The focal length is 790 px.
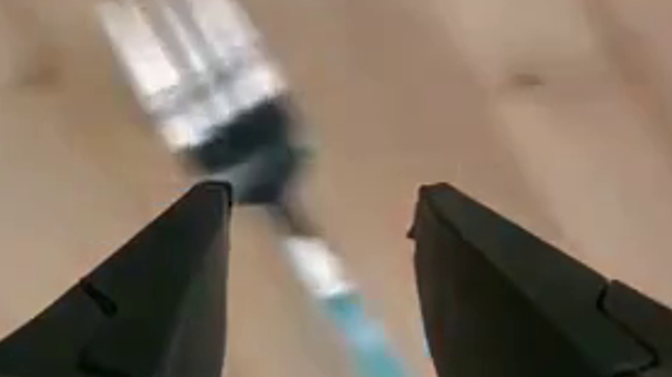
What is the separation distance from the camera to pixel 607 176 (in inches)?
8.45

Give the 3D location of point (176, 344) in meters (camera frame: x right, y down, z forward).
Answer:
(-0.015, 0.014, 0.073)

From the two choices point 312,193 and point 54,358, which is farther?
point 312,193

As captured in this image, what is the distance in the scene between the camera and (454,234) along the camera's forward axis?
89 millimetres

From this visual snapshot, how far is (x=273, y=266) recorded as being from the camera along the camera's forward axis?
20.4cm

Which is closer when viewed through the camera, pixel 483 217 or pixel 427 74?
pixel 483 217

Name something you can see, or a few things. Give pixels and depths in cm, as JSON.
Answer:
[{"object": "teal-handled fork", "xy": [222, 120], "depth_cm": 19.4}]

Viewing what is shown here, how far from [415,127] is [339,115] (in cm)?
2.0

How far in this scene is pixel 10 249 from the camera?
0.192 m

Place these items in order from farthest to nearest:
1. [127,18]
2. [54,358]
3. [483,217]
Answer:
[127,18], [483,217], [54,358]

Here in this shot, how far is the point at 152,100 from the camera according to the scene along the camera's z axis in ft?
0.623

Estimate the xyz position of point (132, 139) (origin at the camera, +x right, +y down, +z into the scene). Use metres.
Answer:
(-0.050, -0.012, 0.191)

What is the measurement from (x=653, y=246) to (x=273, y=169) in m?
0.104

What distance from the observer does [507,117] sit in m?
0.206

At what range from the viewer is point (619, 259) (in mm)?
220

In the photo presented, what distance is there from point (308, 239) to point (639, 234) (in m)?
0.088

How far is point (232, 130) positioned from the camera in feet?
0.638

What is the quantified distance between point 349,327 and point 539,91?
0.078 meters
